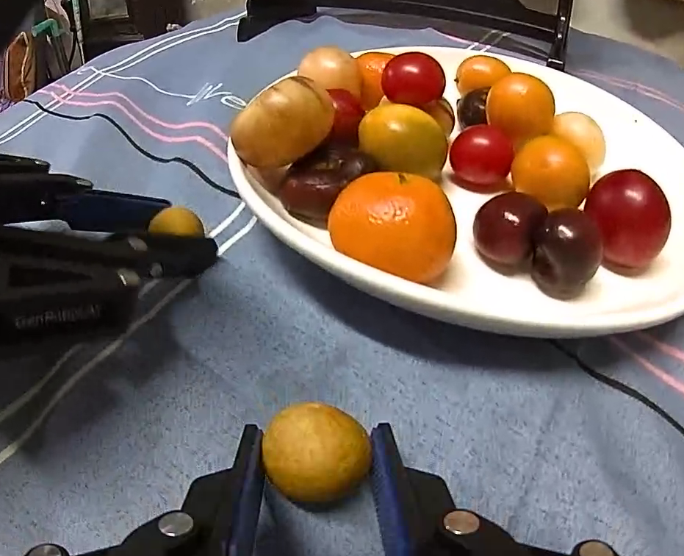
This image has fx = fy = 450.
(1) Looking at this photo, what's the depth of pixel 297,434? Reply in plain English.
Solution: Roughly 105 mm.
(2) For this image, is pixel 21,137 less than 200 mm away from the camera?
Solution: no
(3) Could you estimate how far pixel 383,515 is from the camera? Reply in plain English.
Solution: 92 mm, roughly.
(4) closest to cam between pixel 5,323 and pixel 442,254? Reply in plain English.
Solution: Pixel 5,323, by the look of it.
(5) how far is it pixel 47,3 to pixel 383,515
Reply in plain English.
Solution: 2322 mm
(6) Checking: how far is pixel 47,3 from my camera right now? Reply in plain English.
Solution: Pixel 47,3 sits about 1448 mm away.
